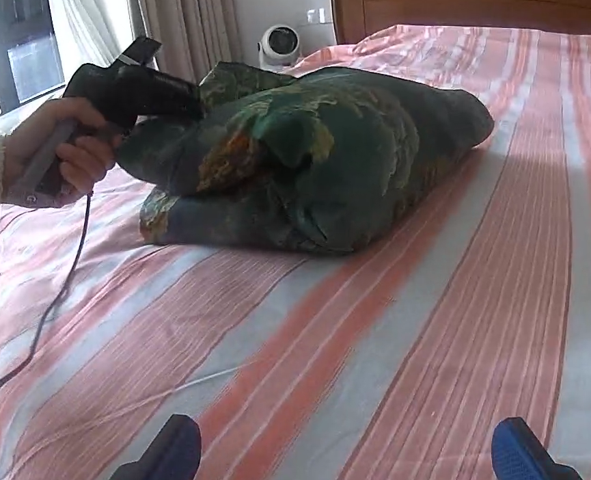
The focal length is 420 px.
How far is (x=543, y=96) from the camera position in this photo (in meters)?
0.78

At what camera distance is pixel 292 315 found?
0.884 ft

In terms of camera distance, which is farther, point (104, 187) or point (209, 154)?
point (104, 187)

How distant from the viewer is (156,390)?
23.0 centimetres

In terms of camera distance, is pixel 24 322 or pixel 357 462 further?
pixel 24 322

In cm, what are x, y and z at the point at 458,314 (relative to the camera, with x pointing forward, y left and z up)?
(24.2, -10.0, -4.5)

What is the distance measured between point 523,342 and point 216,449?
179 mm

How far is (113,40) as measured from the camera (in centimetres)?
219.1

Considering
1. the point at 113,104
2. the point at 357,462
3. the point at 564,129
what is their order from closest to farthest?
1. the point at 357,462
2. the point at 113,104
3. the point at 564,129

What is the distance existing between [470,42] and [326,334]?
56.08 inches

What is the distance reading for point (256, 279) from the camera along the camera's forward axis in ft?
1.03

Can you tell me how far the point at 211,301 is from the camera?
299mm

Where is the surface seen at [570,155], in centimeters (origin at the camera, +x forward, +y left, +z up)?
(47.0, -36.0, 12.8)

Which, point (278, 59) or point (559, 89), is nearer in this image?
point (559, 89)

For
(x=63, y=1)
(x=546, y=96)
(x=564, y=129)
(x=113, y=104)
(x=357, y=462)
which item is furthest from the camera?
(x=63, y=1)

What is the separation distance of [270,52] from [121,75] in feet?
6.48

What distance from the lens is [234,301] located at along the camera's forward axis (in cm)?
29.4

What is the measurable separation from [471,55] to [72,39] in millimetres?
2262

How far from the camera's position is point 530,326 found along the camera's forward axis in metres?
0.22

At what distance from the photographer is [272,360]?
0.775ft

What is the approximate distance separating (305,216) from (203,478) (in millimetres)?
191

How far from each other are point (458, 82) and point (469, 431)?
97.7 cm

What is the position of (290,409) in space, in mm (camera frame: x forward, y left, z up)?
(202, 4, -85)
